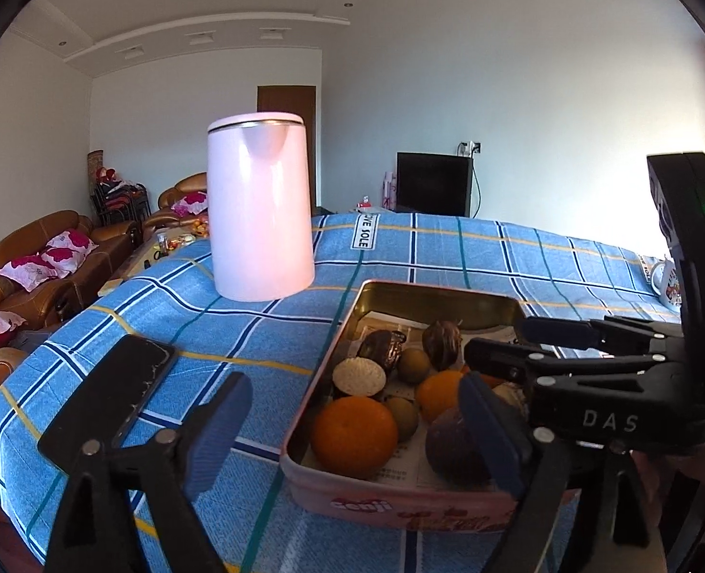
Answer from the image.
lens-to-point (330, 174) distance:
3909 millimeters
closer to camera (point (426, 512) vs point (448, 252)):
point (426, 512)
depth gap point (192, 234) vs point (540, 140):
616 millimeters
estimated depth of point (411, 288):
268 millimeters
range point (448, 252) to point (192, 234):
1841 millimeters
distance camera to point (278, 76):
3328 millimeters
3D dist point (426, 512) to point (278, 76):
4639 millimeters
